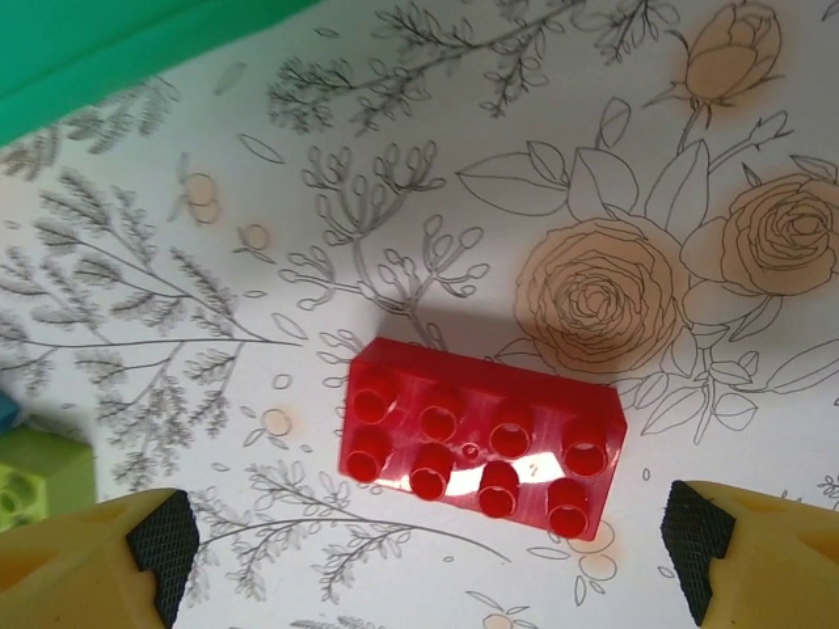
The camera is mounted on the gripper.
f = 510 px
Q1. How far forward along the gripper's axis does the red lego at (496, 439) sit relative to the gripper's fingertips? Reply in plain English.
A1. Depth-wise, along the approach, the red lego at (496, 439) lies in front of the fingers by 2.2 cm.

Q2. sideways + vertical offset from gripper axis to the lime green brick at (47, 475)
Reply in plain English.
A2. The sideways and vertical offset from the gripper's axis to the lime green brick at (47, 475) is 11.8 cm left and 4.1 cm down.

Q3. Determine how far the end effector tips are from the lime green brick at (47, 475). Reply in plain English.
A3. Measured from the fingertips, the lime green brick at (47, 475) is 13.6 cm away.

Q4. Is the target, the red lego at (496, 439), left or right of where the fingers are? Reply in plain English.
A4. To line up with the red lego at (496, 439), the gripper must shift right.

